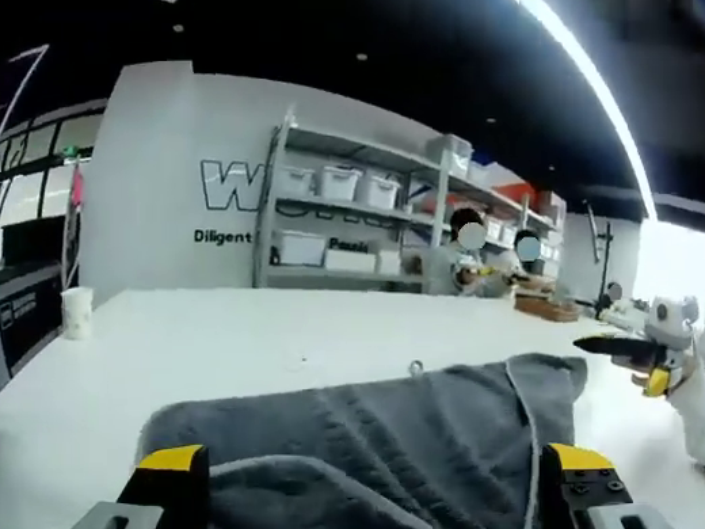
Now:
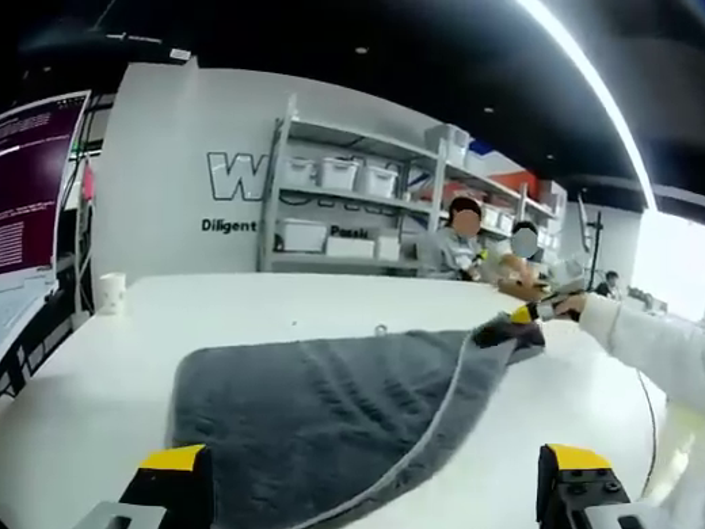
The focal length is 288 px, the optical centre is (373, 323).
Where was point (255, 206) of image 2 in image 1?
[250, 217]
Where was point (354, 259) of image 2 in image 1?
[354, 273]
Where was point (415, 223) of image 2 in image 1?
[416, 236]
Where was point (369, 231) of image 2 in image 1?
[369, 244]
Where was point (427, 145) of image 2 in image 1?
[429, 156]
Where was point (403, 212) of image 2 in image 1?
[404, 224]
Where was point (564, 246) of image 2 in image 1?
[566, 258]
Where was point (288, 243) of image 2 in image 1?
[284, 256]
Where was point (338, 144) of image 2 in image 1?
[337, 154]
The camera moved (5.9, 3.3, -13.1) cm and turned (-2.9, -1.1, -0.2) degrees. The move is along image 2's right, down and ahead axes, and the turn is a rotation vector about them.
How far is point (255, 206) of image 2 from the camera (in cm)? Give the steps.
In image 1: (250, 217)
Lens distortion: too large to triangulate
Depth ~ 235.6 cm
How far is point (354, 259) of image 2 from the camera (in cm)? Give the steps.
In image 1: (354, 273)
Lens distortion: small
Without the rotation = (354, 273) rotated by (2.9, 1.1, 0.2) degrees = (360, 258)
Parallax in x = 360 - 354 = 6 px, too small to triangulate
Depth ~ 246.4 cm
